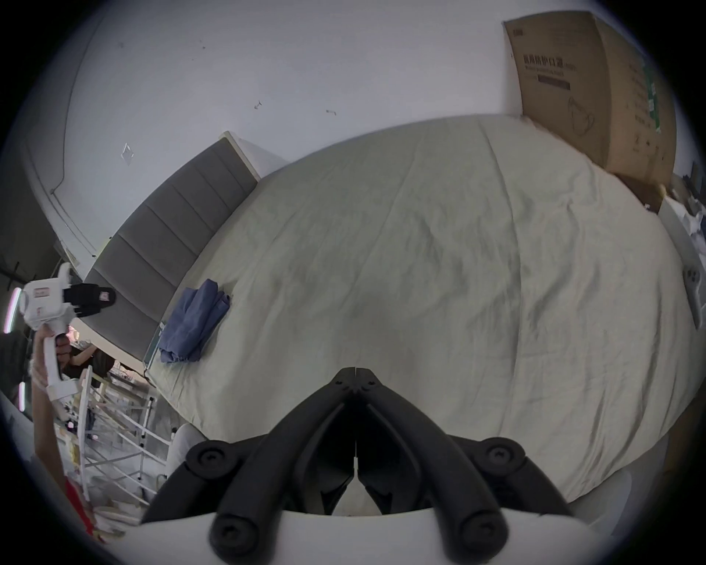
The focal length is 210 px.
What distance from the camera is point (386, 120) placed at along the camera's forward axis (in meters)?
0.78

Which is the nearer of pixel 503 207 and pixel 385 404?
pixel 385 404

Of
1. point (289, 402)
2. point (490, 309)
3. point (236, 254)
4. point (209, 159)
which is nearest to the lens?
point (490, 309)

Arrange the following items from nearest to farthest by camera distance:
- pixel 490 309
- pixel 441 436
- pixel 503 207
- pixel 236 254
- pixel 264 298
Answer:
pixel 441 436 → pixel 490 309 → pixel 503 207 → pixel 264 298 → pixel 236 254

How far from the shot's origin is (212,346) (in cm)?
35.6

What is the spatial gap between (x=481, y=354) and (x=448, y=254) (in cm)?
14.7

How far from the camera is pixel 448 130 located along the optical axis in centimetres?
56.4

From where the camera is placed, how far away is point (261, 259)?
0.47 meters

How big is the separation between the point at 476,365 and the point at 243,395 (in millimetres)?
322

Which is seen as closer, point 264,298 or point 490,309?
point 490,309

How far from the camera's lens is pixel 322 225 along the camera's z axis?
1.458 feet

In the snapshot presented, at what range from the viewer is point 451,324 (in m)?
0.22

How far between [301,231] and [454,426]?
459mm

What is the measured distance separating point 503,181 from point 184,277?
1068 millimetres

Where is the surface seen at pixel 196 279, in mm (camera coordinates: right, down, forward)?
(-539, -11, 595)

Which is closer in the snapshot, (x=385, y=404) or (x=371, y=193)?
(x=385, y=404)

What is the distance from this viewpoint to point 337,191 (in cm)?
52.5

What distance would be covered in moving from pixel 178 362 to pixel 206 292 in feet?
0.67

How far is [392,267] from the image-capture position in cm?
30.3

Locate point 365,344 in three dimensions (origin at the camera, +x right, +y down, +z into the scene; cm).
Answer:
(1.5, 7.6, 25.0)

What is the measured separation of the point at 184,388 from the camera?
0.32 meters

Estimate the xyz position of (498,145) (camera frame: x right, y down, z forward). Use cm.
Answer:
(40.7, -38.4, 40.9)

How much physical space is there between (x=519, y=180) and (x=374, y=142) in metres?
0.58
